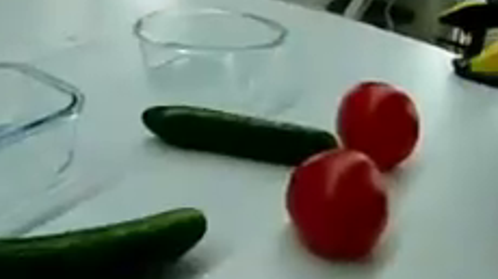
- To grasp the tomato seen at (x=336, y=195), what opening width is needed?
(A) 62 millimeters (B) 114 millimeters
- A
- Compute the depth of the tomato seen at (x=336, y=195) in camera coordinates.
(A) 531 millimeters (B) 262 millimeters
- B
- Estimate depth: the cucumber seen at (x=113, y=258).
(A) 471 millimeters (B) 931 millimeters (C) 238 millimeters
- C
